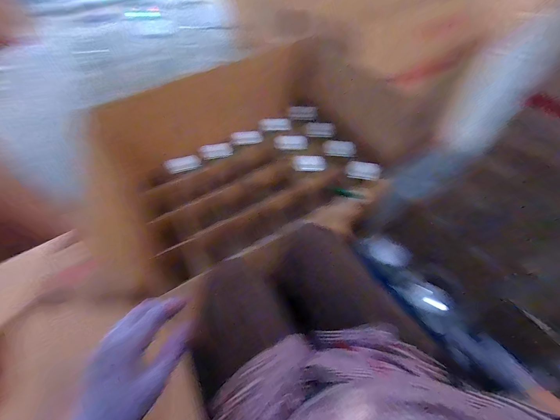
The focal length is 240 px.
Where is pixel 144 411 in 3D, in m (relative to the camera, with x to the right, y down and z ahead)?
(-0.134, 0.200, 0.236)

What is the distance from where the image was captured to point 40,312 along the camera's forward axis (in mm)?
421

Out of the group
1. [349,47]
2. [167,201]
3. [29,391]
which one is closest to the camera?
[29,391]

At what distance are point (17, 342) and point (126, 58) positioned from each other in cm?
238.8

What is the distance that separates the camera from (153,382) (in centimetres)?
24.8

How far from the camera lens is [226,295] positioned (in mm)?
540

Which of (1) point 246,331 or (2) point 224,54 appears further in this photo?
(2) point 224,54

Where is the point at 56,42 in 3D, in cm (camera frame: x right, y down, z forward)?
(-170.9, -127.6, 181.9)

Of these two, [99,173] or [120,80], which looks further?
[120,80]

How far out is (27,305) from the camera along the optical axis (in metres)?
0.410

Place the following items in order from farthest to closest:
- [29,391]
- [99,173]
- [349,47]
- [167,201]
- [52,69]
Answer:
[52,69], [349,47], [167,201], [99,173], [29,391]

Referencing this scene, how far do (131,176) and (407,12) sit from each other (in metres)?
1.536

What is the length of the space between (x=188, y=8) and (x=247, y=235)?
7.296 ft

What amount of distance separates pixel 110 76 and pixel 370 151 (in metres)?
2.199

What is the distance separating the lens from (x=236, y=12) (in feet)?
6.375

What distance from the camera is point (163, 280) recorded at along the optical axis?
62.3cm

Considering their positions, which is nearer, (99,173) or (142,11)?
(99,173)

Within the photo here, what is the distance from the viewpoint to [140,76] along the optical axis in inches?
83.36

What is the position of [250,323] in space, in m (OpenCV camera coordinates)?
(-0.067, 0.256, 0.534)

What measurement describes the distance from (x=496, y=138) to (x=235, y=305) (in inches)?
40.63

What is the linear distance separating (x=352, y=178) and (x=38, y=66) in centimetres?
258.0

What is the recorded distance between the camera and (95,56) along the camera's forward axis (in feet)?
6.330

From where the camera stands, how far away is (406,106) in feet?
4.023
